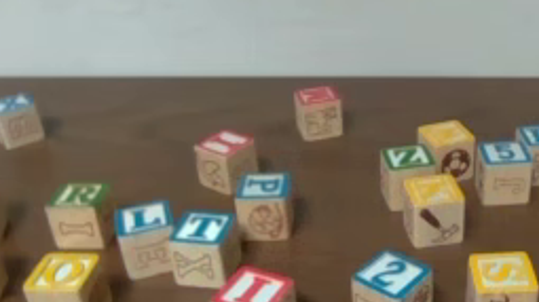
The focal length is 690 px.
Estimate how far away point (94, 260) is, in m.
0.349
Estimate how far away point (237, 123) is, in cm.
54.7
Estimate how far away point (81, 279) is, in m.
0.338
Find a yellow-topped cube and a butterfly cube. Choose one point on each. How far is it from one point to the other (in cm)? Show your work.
Yellow-topped cube: at (502, 286), depth ≈ 32.2 cm
Butterfly cube: at (394, 279), depth ≈ 32.9 cm
Gap in the image plane ≈ 5.0 cm
Depth gap = 32.9 − 32.2 = 0.7 cm
Distance = √(gap in the image plane² + depth gap²) = √(5.0² + 0.7²) = 5.0 cm
